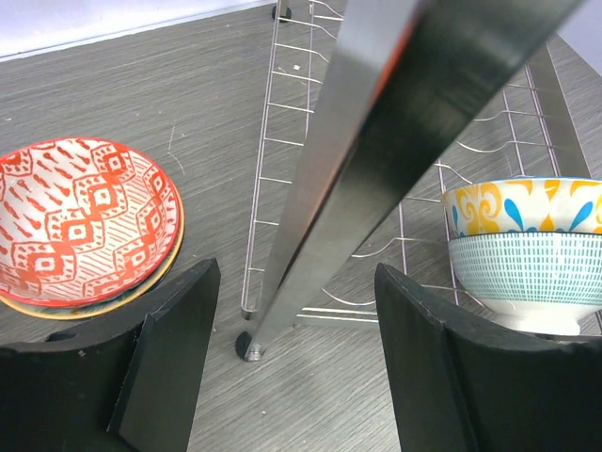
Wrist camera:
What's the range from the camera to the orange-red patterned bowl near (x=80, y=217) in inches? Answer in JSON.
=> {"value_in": 10.4}
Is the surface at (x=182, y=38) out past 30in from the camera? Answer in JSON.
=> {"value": false}
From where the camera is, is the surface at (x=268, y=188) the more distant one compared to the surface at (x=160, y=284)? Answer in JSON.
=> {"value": true}
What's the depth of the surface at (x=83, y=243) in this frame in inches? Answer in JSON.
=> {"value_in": 10.2}
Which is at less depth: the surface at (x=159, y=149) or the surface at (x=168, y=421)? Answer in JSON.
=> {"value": "surface at (x=168, y=421)"}
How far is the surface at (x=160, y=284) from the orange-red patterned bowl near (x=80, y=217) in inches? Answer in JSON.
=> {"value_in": 3.0}
